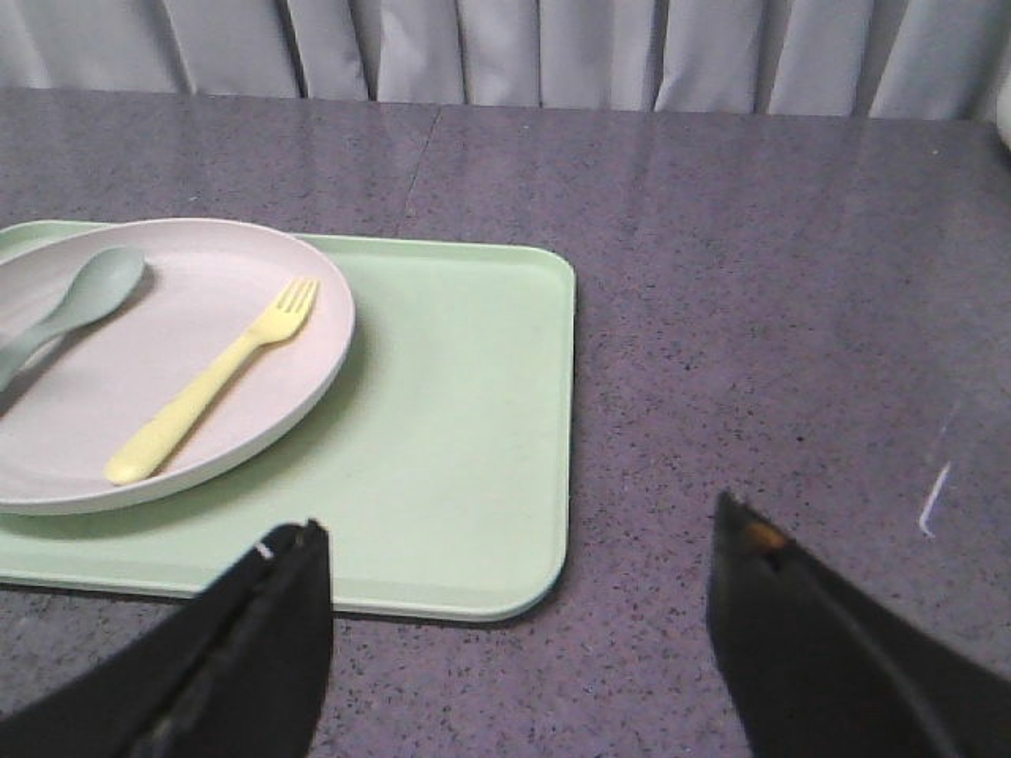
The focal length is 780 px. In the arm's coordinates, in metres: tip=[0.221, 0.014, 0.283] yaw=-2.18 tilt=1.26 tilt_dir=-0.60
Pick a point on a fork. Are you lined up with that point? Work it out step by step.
Fork: pixel (146, 450)
Spot straight below the gripper: below the picture
Error right in the picture ≈ -0.171 m
Error up in the picture ≈ 0.183 m
Picture right, in the arm's axes = (cos(yaw), sin(yaw)) = (cos(-2.18), sin(-2.18)) = (-0.572, -0.820)
Picture up, in the arm's axes = (-sin(yaw), cos(yaw)) = (0.820, -0.572)
Move = error right * picture right + error up * picture up = -0.171 * (-0.572, -0.820) + 0.183 * (0.820, -0.572) = (0.248, 0.036) m
Goal = tip + move = (0.221, 0.014) + (0.248, 0.036) = (0.469, 0.050) m
Length of the move = sqrt(0.248^2 + 0.036^2) = 0.251 m
Lined up (within 0.02 m)? 0.251 >= 0.02, so no
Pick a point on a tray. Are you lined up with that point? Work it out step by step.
Tray: pixel (430, 458)
Spot straight below the gripper: below the picture
Error right in the picture ≈ -0.043 m
Error up in the picture ≈ 0.189 m
Picture right, in the arm's axes = (cos(yaw), sin(yaw)) = (cos(-2.18), sin(-2.18)) = (-0.572, -0.820)
Picture up, in the arm's axes = (-sin(yaw), cos(yaw)) = (0.820, -0.572)
Move = error right * picture right + error up * picture up = -0.043 * (-0.572, -0.820) + 0.189 * (0.820, -0.572) = (0.180, -0.073) m
Goal = tip + move = (0.221, 0.014) + (0.180, -0.073) = (0.401, -0.059) m
Length of the move = sqrt(0.180^2 + (-0.073)^2) = 0.194 m
Lined up (within 0.02 m)? 0.194 >= 0.02, so no
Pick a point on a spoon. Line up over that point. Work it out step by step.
Spoon: pixel (103, 283)
Spot straight below the gripper: below the picture
Error right in the picture ≈ -0.236 m
Error up in the picture ≈ 0.306 m
Picture right, in the arm's axes = (cos(yaw), sin(yaw)) = (cos(-2.18), sin(-2.18)) = (-0.572, -0.820)
Picture up, in the arm's axes = (-sin(yaw), cos(yaw)) = (0.820, -0.572)
Move = error right * picture right + error up * picture up = -0.236 * (-0.572, -0.820) + 0.306 * (0.820, -0.572) = (0.386, 0.018) m
Goal = tip + move = (0.221, 0.014) + (0.386, 0.018) = (0.607, 0.032) m
Length of the move = sqrt(0.386^2 + 0.018^2) = 0.386 m
Lined up already (within 0.02 m)? 0.386 >= 0.02, so no
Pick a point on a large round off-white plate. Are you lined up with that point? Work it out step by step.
Large round off-white plate: pixel (89, 390)
Spot straight below the gripper: below the picture
Error right in the picture ≈ -0.219 m
Error up in the picture ≈ 0.232 m
Picture right, in the arm's axes = (cos(yaw), sin(yaw)) = (cos(-2.18), sin(-2.18)) = (-0.572, -0.820)
Picture up, in the arm's axes = (-sin(yaw), cos(yaw)) = (0.820, -0.572)
Move = error right * picture right + error up * picture up = -0.219 * (-0.572, -0.820) + 0.232 * (0.820, -0.572) = (0.316, 0.047) m
Goal = tip + move = (0.221, 0.014) + (0.316, 0.047) = (0.537, 0.061) m
Length of the move = sqrt(0.316^2 + 0.047^2) = 0.319 m
Lined up (within 0.02 m)? 0.319 >= 0.02, so no
